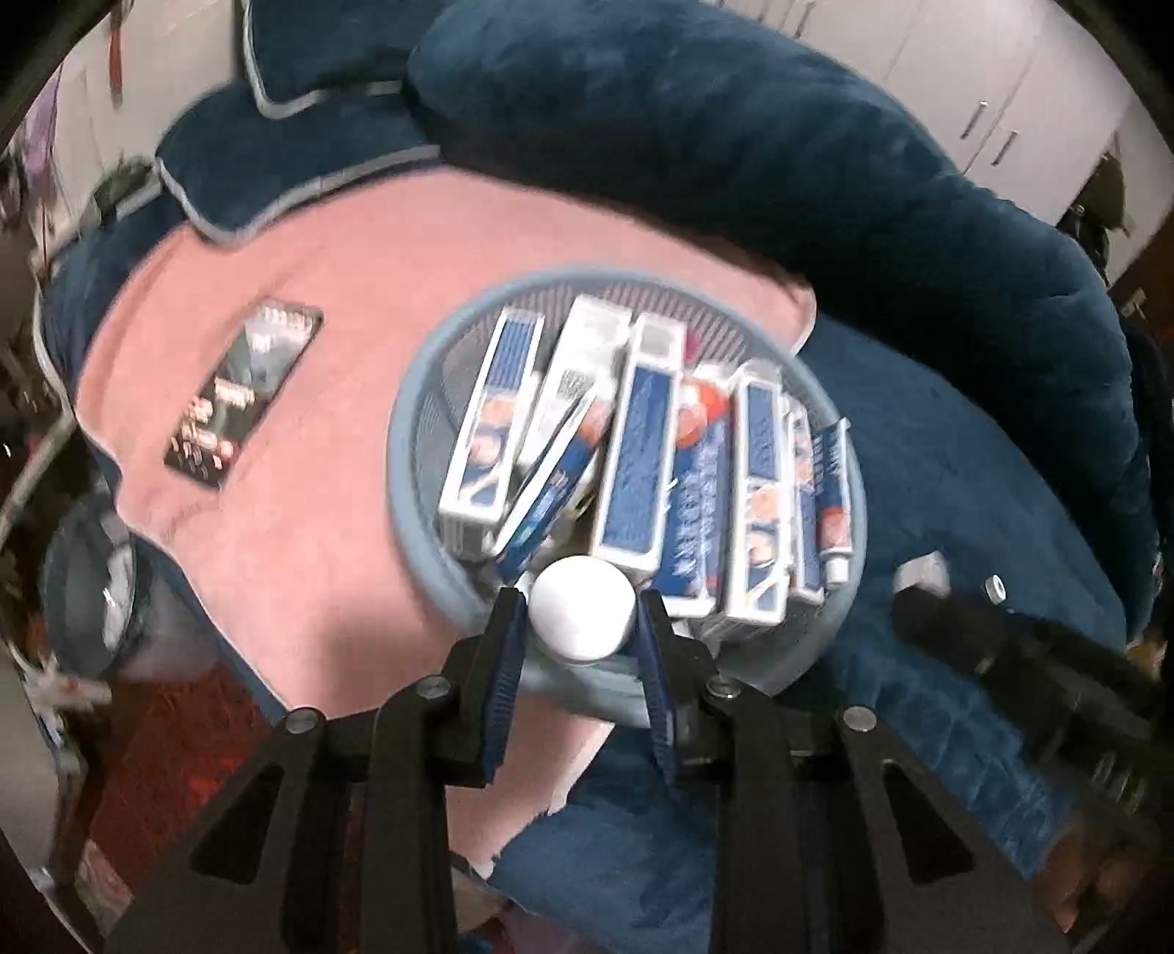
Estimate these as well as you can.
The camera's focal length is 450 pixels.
Input: Which sits in front relative to the camera, the white round jar or the pink towel?
Output: The white round jar.
Input: Which is the closer of the two, the dark flat card or the dark blue plush cushion?
Output: The dark flat card.
Input: How far away from the viewer does the thick blue bolster sit?
Output: 32.7cm.
Input: What does the white round jar measure across?
Output: 2.7cm.
